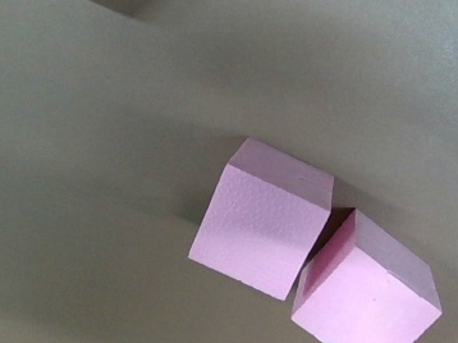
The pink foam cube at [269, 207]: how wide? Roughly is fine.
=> About 0.06 m, judging by the image.
